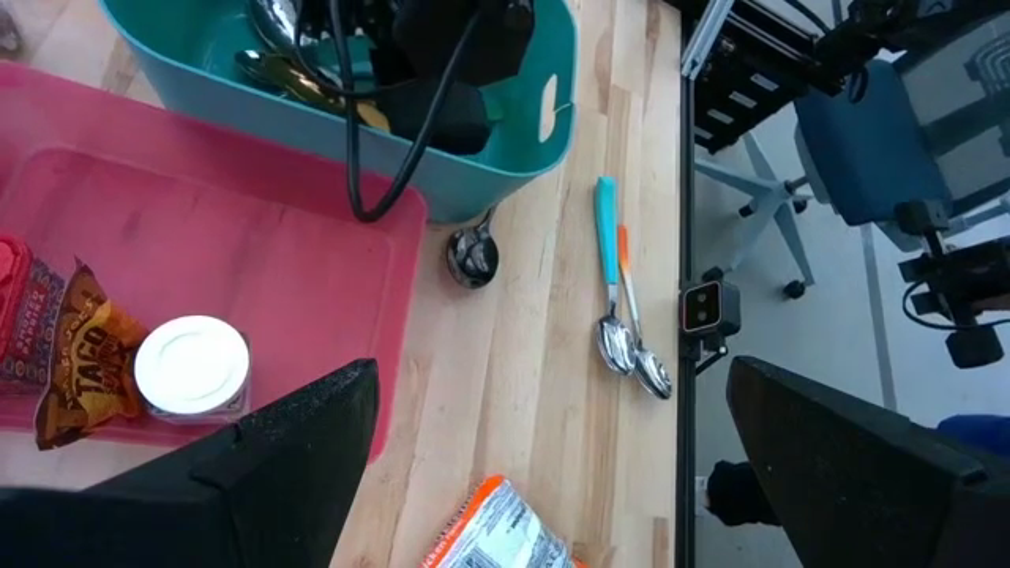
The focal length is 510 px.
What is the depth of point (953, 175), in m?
1.498
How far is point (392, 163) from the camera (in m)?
0.318
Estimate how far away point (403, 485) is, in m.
0.350
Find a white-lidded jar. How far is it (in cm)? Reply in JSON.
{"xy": [194, 366], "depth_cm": 22.2}
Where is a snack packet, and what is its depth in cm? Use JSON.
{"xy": [79, 355], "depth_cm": 21.7}
